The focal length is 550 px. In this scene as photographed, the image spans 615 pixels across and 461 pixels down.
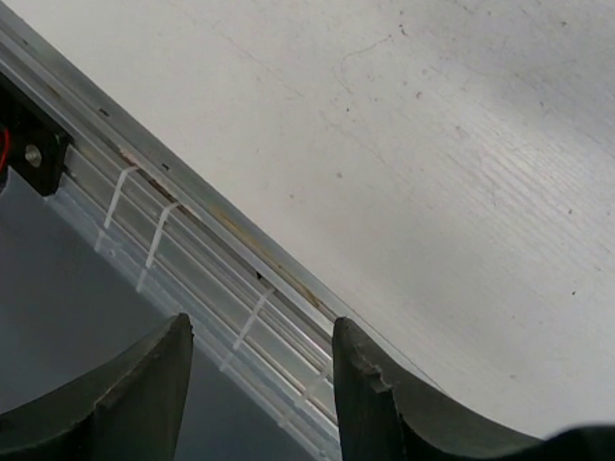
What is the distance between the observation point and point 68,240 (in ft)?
1.612

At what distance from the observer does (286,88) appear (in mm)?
330

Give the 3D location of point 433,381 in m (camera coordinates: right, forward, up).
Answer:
(0.080, 0.342, -0.096)

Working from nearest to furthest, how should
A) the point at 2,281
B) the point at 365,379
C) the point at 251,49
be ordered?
the point at 365,379 < the point at 251,49 < the point at 2,281

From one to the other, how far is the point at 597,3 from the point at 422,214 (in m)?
0.126

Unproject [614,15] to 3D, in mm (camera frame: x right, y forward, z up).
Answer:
(130, 242, 91)

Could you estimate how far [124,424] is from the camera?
0.278 feet

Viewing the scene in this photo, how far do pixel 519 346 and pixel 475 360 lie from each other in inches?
1.10

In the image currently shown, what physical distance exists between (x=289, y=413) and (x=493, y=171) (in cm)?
24.5

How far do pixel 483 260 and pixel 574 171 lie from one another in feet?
0.213

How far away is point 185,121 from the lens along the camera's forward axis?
14.77 inches

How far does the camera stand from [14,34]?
1.437 ft

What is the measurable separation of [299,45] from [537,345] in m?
0.215

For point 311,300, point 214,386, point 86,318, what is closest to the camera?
point 311,300

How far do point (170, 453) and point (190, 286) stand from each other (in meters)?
0.316

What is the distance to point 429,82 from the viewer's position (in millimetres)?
288

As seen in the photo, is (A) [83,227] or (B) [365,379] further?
(A) [83,227]

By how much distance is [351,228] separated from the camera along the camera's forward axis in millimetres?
337

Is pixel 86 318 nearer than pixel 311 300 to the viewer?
No

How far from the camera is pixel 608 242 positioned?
0.883ft

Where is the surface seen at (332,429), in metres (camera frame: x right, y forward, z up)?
(0.019, 0.402, -0.150)

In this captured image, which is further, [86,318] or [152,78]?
[86,318]

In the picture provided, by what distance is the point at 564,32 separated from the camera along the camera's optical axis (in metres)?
0.252
